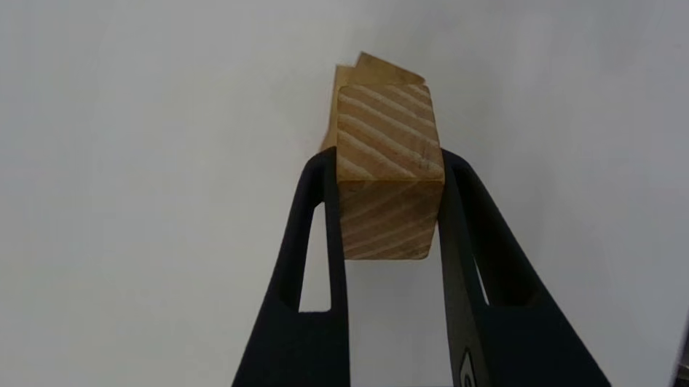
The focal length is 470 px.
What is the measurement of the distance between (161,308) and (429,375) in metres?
0.14

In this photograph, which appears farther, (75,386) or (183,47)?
(75,386)

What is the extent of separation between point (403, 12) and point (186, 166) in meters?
0.13

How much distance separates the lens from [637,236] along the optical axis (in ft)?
0.80

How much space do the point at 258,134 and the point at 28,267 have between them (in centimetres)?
13.7

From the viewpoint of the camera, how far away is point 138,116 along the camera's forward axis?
0.763 feet

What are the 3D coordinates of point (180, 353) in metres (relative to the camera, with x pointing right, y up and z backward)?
(-0.086, -0.083, -0.248)

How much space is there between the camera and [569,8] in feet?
0.75

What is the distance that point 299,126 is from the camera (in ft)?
0.77

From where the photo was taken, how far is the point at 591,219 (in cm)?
24.1

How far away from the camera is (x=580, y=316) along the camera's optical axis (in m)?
0.25

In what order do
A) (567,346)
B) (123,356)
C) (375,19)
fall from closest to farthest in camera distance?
(567,346)
(375,19)
(123,356)

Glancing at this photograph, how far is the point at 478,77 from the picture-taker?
0.23 m

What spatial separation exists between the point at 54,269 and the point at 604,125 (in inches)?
11.42

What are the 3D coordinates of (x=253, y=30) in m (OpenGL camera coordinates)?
(-0.044, 0.079, -0.228)

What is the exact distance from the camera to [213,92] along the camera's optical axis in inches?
9.10

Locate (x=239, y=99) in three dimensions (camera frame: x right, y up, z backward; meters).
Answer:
(-0.051, 0.047, -0.232)

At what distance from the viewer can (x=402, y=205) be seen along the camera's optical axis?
11.8cm

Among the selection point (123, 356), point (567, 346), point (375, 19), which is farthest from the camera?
point (123, 356)

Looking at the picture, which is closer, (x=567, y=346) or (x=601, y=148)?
(x=567, y=346)

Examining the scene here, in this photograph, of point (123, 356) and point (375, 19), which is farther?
point (123, 356)

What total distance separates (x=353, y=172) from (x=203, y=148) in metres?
0.14

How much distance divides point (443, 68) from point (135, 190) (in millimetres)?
166
